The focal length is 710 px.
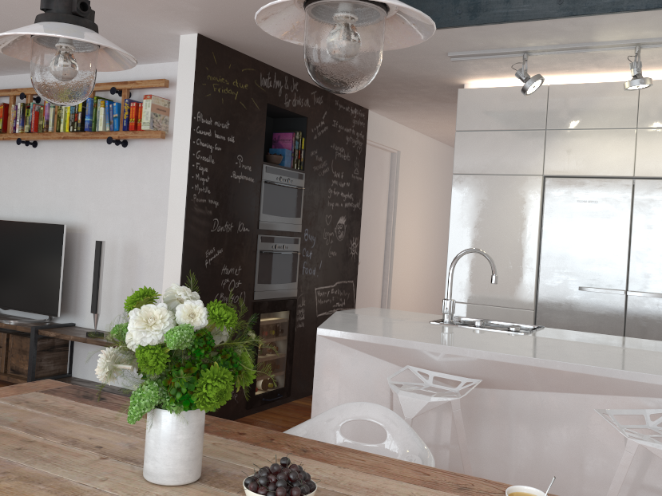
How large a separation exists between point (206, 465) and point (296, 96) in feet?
13.1

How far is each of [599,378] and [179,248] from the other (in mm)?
2553

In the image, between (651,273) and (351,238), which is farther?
(351,238)

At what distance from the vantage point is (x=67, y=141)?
5593mm

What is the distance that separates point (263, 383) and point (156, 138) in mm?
1929

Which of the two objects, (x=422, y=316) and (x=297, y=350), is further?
(x=297, y=350)

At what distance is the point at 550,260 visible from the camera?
4.78 m

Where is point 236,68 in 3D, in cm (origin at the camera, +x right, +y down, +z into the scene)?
(-63, -120, 467)

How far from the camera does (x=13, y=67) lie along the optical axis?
5.62m

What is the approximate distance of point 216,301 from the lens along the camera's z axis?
1.62 meters

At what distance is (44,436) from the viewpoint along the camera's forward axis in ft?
6.10

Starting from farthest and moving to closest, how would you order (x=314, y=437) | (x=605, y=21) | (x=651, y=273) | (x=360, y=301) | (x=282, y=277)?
1. (x=360, y=301)
2. (x=282, y=277)
3. (x=651, y=273)
4. (x=605, y=21)
5. (x=314, y=437)

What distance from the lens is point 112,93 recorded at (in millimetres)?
5156

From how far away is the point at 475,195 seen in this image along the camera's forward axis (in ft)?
16.4

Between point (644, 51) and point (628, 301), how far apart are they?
60.8 inches

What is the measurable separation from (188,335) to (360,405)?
1.23 meters

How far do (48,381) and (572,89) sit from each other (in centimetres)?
375

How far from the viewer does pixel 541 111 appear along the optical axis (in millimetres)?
4810

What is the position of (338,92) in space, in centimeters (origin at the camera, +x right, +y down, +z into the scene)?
(2, -32, 145)

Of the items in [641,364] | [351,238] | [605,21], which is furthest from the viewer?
[351,238]

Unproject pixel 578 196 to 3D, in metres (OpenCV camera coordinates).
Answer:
(1.63, -0.34, 4.70)

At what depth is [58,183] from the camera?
5.63m

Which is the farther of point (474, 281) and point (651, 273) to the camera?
point (474, 281)
